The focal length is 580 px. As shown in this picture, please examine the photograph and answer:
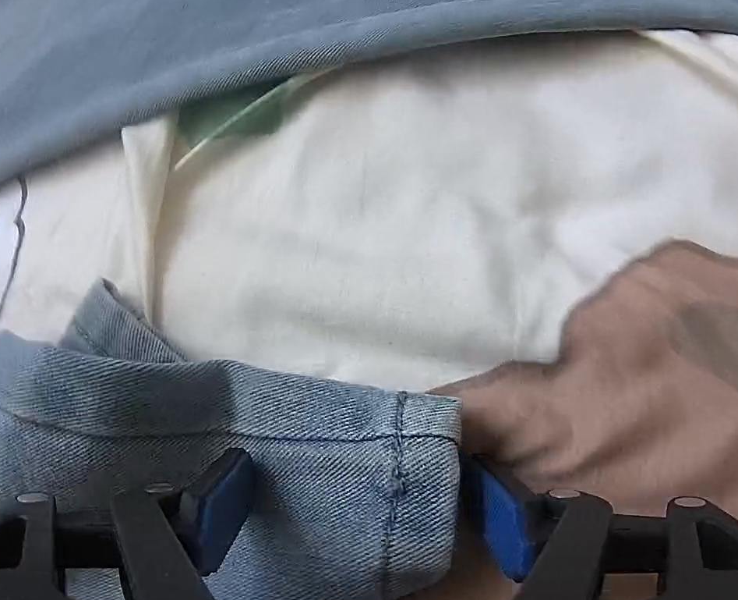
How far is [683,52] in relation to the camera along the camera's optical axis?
17.7cm

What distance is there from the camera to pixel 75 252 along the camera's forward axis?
0.242 m

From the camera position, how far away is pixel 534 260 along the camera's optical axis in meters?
0.178

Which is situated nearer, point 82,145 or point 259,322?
point 259,322

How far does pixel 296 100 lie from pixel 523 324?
12.9cm

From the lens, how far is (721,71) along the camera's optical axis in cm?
17.0

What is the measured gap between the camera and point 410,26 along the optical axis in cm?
21.0

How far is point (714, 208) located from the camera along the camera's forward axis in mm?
161

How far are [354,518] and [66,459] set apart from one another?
83mm

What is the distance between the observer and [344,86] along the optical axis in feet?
0.727

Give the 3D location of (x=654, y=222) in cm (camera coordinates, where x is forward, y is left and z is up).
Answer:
(16.7, -9.0, 2.5)

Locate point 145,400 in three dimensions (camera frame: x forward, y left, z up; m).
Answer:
(0.145, 0.060, -0.026)

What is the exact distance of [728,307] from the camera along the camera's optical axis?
0.490 ft

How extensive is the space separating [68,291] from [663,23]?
0.271 meters

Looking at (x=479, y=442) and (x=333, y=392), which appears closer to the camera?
(x=333, y=392)

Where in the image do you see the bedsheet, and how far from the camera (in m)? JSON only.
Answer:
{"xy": [414, 233], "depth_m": 0.195}

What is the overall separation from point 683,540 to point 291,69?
0.216 meters
